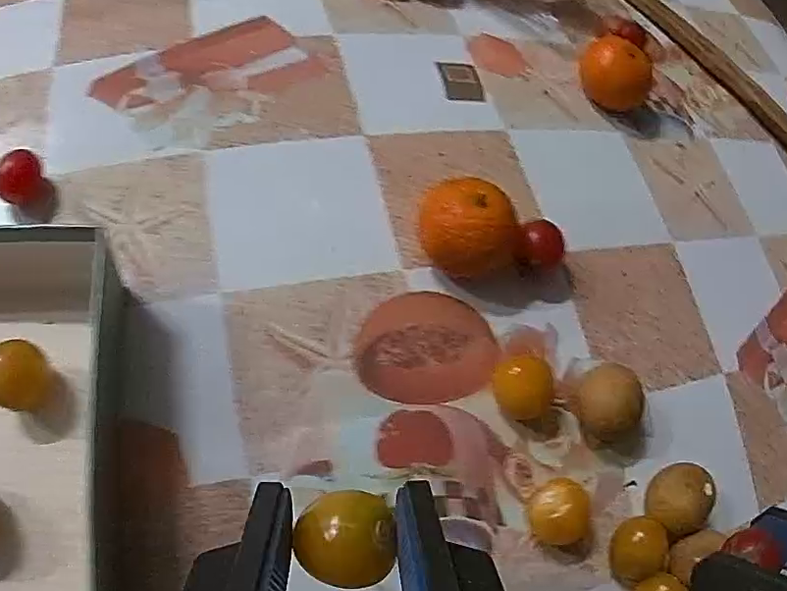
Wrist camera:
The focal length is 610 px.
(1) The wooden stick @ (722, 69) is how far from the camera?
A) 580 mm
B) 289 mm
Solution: B) 289 mm
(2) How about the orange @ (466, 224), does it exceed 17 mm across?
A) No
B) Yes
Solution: B) Yes
